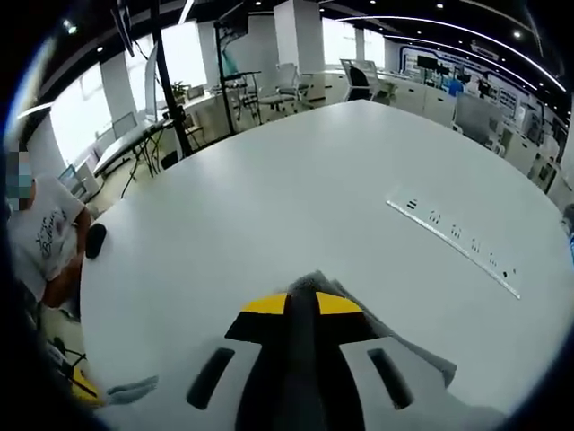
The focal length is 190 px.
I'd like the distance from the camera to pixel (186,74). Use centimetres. The estimated depth of pixel (186,74) from the camera is 272.9 cm.
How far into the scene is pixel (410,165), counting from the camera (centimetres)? The z-distance from the camera to pixel (410,165) is 32.8 cm.
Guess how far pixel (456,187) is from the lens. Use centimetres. Relative to the camera, pixel (456,187) sits at a depth of 27.1 cm.
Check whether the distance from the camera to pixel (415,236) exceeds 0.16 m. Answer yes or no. yes
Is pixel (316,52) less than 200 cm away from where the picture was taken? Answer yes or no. no
